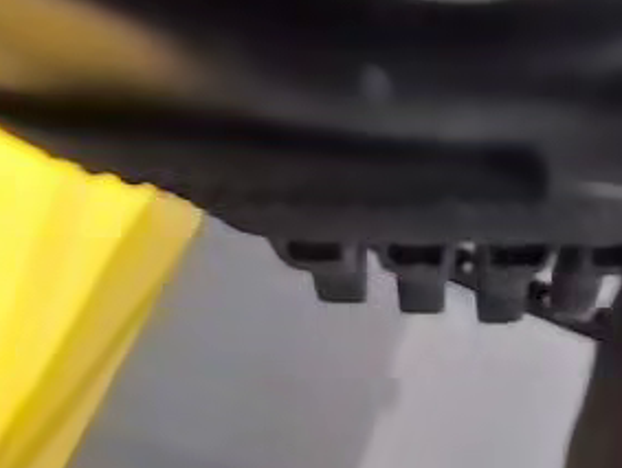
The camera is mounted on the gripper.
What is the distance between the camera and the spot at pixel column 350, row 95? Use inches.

~2.2in

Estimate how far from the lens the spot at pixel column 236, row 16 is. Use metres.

~0.056m

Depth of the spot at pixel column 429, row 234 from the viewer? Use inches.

~3.0in

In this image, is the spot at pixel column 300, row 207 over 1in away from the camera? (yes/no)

yes

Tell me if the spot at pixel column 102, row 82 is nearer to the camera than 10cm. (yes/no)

yes

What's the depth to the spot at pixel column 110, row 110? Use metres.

~0.063m

